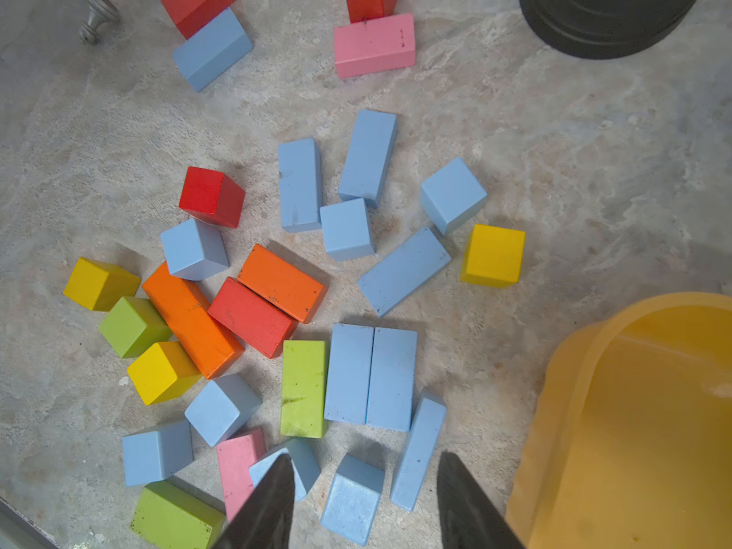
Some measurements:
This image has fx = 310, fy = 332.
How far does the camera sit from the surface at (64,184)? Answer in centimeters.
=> The surface at (64,184) sits about 29.0 centimeters away.
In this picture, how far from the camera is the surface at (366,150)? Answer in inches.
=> That's 9.0 inches.
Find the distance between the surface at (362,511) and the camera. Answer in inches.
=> Looks like 7.0 inches.
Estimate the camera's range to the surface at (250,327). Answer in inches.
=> 8.7 inches from the camera.
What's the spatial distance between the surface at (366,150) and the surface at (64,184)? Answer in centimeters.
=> ~28.7 centimeters
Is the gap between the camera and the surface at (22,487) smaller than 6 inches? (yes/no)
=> no
